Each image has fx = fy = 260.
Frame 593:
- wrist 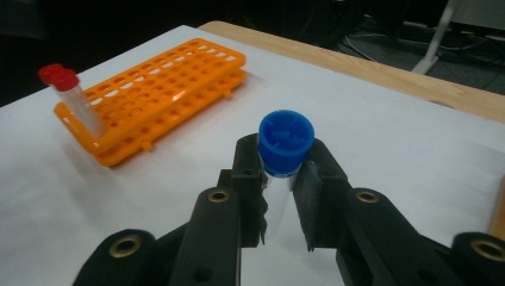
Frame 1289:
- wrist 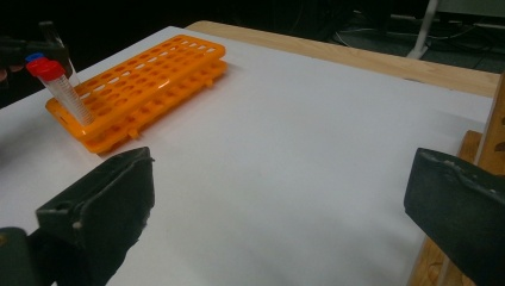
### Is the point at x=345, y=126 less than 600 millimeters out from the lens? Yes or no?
yes

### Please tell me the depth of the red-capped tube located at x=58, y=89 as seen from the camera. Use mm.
265 millimeters

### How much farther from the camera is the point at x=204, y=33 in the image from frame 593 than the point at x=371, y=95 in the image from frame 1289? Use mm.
231 millimeters

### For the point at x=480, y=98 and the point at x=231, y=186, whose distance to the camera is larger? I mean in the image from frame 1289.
the point at x=480, y=98

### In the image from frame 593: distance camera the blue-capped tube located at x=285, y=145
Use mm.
75 millimeters

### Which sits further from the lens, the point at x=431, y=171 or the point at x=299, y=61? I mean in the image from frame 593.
the point at x=299, y=61

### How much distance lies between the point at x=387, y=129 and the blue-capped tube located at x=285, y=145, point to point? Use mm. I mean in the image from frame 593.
288 millimeters

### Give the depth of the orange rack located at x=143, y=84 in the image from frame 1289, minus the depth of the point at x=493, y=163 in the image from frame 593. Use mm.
86 millimeters

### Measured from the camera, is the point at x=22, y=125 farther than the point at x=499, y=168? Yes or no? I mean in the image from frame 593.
yes

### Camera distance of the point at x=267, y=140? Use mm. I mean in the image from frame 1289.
310 millimeters

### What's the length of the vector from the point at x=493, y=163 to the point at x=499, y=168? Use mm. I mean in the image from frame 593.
7 millimeters

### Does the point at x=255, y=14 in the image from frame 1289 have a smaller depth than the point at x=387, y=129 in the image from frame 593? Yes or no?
no

